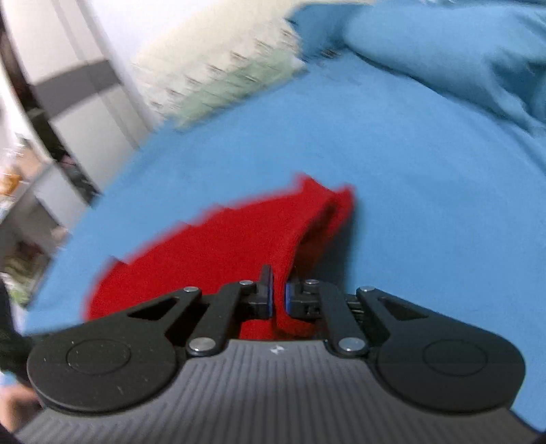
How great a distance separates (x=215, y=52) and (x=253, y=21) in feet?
0.906

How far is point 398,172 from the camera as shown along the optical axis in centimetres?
32.5

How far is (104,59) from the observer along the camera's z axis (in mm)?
1199

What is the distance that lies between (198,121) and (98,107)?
2.608ft

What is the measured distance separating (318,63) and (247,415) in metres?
1.301

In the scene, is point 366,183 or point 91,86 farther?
point 91,86

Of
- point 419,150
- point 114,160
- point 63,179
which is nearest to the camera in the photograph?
point 419,150

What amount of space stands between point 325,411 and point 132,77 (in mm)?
1840

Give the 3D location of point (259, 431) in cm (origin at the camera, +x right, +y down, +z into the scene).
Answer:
(-0.3, 3.8, 3.4)

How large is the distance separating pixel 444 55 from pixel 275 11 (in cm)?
114.0

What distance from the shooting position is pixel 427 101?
430 mm

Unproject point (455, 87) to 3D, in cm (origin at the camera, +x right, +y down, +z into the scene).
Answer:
(32.4, -24.4, 33.0)

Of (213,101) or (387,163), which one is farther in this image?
(213,101)

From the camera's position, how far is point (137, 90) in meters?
1.306

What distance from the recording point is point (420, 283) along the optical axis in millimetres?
201

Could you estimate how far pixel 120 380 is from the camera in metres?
0.040

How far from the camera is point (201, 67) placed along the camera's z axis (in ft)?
3.945

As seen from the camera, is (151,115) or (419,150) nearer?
(419,150)

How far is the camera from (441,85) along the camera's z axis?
37.6cm

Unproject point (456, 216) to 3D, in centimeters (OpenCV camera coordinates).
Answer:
(19.4, -0.5, 22.7)

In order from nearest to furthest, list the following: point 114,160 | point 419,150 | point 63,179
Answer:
point 419,150 → point 63,179 → point 114,160

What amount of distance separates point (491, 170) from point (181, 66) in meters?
1.517

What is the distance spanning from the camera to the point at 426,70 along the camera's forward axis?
0.396 m
